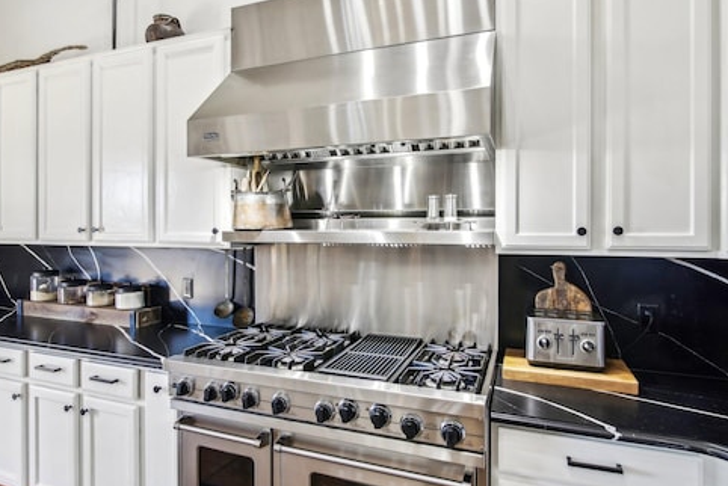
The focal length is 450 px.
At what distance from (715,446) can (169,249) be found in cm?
261

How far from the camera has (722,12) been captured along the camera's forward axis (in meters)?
1.49

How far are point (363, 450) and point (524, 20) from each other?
67.2 inches

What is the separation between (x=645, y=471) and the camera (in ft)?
4.47

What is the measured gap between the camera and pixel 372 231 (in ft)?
6.02

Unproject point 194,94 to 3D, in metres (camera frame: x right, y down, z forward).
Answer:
(-0.88, -0.77, 2.21)

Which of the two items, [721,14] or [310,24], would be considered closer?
[721,14]

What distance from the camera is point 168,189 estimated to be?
7.59ft

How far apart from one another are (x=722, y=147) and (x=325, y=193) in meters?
1.59

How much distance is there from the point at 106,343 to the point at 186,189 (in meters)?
0.87

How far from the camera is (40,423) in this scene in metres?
2.23

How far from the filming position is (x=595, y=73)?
1.63 m

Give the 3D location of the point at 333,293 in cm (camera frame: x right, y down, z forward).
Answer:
(-16, 25, 231)

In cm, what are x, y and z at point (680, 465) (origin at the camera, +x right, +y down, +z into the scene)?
(88, 62, 133)

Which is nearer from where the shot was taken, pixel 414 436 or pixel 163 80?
pixel 414 436

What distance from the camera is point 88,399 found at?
2.10m

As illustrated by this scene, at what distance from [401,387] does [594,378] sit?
70 centimetres

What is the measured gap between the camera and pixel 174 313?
2686mm

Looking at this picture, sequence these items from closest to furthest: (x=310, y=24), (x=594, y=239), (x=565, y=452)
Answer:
(x=565, y=452), (x=594, y=239), (x=310, y=24)

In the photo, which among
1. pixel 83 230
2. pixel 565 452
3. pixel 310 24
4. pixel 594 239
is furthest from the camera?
pixel 83 230

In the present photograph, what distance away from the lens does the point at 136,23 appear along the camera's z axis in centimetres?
276

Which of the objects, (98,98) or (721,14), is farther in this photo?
(98,98)

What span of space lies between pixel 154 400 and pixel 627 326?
2.06m
